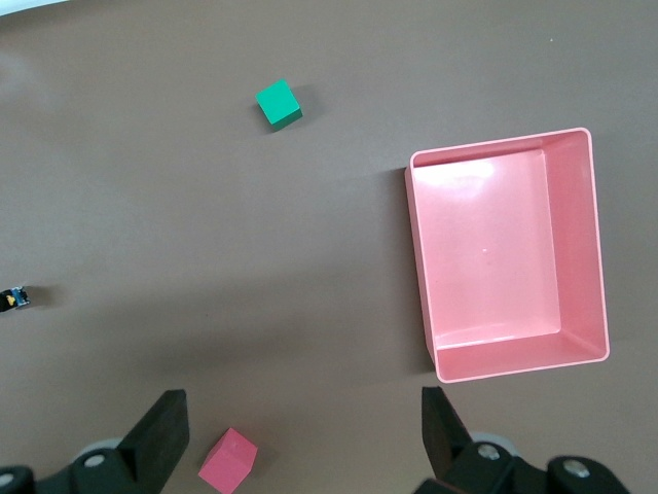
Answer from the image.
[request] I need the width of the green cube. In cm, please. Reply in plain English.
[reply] Around 4.8 cm across.
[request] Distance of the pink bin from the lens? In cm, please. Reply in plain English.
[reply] Roughly 62.6 cm.
